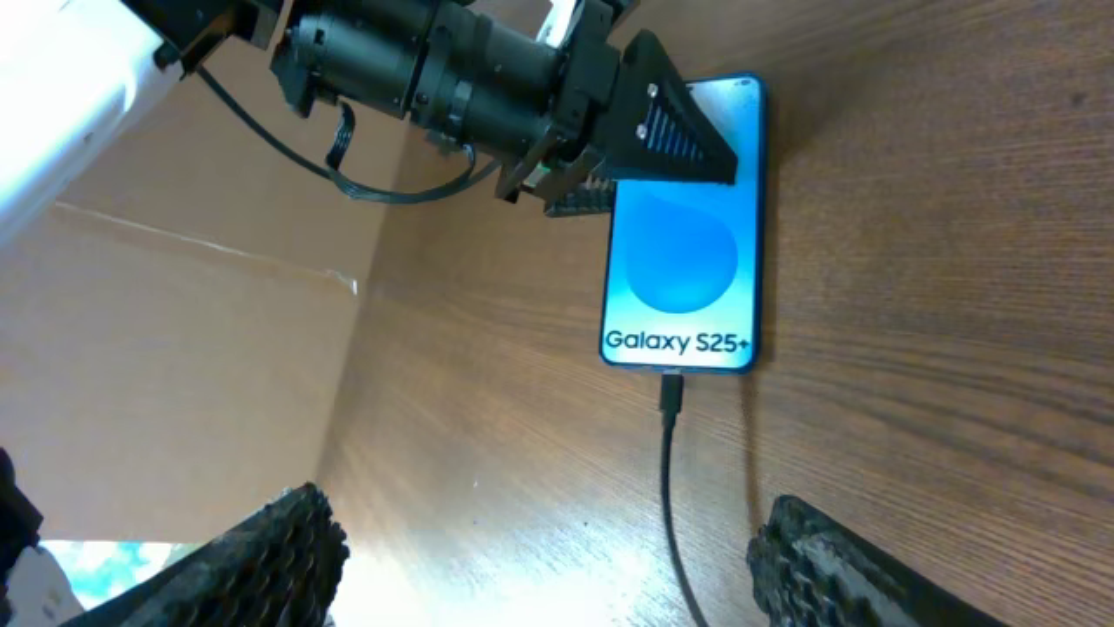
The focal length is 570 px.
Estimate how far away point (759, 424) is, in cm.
25.8
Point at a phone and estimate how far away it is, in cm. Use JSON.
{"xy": [683, 289], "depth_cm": 29.2}
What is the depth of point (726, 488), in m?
0.265
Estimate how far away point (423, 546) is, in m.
0.505
